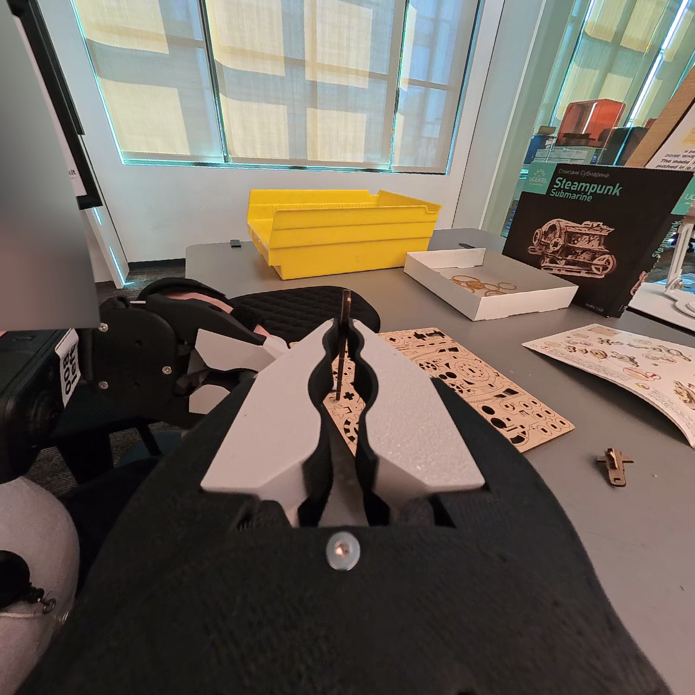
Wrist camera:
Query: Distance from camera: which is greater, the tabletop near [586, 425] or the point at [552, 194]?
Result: It would be the point at [552, 194].
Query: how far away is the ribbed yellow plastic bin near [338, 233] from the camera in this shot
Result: It's about 43.7 centimeters away.
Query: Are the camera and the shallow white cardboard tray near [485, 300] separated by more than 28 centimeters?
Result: yes
